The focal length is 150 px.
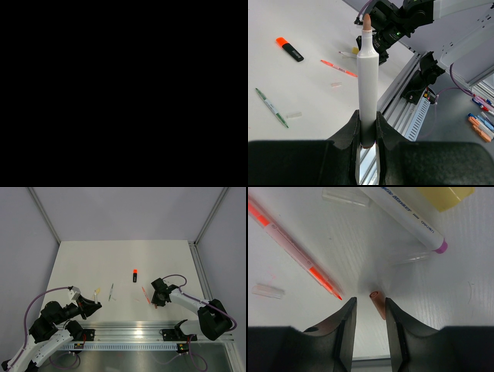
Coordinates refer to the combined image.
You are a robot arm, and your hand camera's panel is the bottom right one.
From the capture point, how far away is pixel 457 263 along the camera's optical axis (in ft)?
0.421

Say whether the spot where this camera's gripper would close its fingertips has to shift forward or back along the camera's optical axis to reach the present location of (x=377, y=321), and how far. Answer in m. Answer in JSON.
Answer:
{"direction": "forward", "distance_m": 0.029}

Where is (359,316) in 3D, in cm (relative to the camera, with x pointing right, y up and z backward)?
(-1.6, -4.1, -17.7)

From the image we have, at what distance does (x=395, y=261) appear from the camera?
0.135 metres

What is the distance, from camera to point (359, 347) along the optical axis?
21.0 centimetres

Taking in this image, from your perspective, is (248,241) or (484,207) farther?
(248,241)

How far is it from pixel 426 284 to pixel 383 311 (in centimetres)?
5.1

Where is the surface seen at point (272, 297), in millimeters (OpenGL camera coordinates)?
(-120, -20, -179)

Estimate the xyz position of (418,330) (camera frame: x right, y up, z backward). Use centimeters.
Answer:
(2.2, -2.3, -7.1)

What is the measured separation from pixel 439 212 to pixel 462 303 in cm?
9.2

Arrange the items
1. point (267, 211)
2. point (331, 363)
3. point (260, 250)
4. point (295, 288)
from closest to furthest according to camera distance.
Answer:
point (331, 363), point (267, 211), point (260, 250), point (295, 288)

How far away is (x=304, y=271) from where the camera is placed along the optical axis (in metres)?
0.152

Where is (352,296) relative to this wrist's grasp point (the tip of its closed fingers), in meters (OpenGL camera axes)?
(-0.019, 0.003, -0.013)

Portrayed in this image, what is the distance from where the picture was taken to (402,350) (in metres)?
0.062

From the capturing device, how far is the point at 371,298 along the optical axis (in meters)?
0.154

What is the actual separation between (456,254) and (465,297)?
0.159 ft

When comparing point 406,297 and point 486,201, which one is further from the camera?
point 406,297

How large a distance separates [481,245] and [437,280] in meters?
0.044

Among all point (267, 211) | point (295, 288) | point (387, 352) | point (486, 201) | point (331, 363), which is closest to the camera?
point (331, 363)

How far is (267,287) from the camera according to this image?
0.560 feet

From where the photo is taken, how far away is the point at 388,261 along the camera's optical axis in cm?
13.5

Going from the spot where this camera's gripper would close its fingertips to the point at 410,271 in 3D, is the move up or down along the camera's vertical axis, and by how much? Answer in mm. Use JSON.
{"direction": "up", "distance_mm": 28}

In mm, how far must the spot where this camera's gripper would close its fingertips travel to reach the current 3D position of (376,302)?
7

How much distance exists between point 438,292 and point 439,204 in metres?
0.080

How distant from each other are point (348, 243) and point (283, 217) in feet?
0.193

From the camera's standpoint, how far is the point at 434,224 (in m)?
0.114
